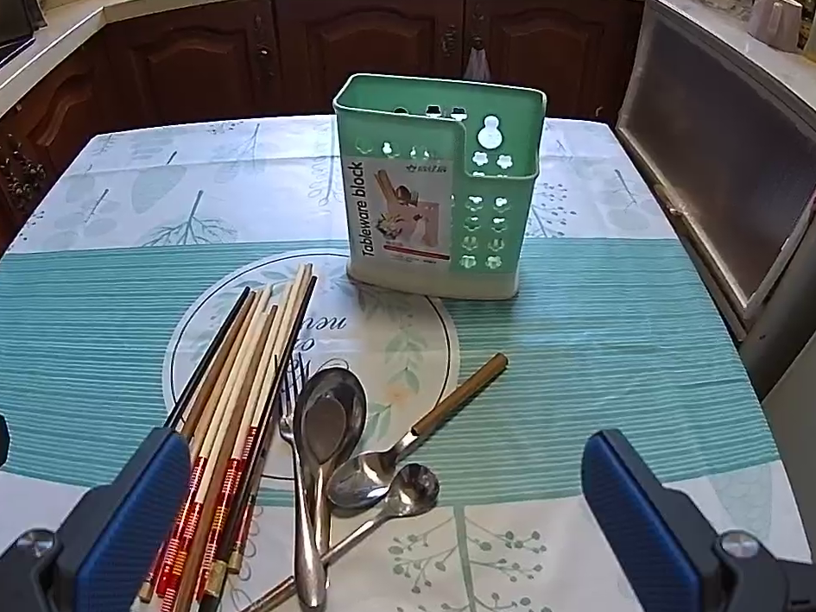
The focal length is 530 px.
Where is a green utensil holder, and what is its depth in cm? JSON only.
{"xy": [439, 160], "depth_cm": 31.1}
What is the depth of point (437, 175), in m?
0.318
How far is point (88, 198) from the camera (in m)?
0.507
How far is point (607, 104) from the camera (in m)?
1.069
